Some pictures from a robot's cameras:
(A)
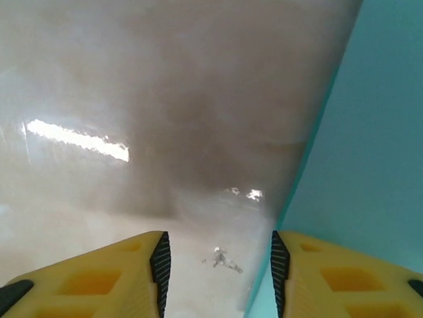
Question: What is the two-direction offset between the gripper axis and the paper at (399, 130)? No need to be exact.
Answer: 51 millimeters right; 31 millimeters up

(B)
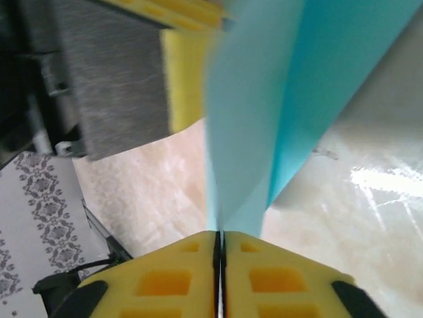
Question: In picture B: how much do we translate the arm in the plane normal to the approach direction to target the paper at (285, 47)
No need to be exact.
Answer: 24 millimeters right; 46 millimeters up

